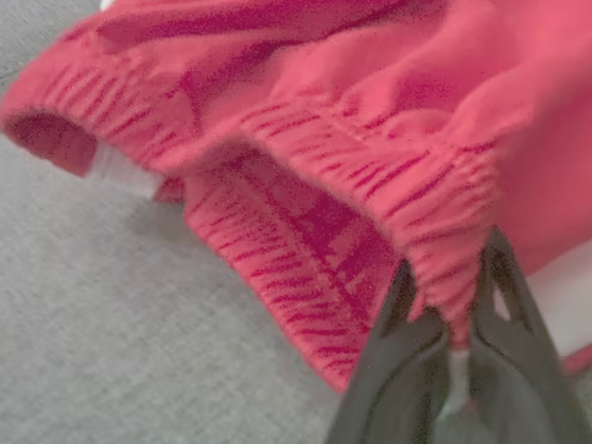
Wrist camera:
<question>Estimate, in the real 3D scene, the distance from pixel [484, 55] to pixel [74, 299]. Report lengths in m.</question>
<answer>0.126</answer>
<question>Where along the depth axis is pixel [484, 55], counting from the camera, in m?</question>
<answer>0.158</answer>
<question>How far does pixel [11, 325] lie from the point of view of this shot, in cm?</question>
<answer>17.3</answer>
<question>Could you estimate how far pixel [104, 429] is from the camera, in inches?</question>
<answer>5.5</answer>
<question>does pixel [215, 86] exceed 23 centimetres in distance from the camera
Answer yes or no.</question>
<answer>No.</answer>
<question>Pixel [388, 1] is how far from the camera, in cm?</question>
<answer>19.9</answer>
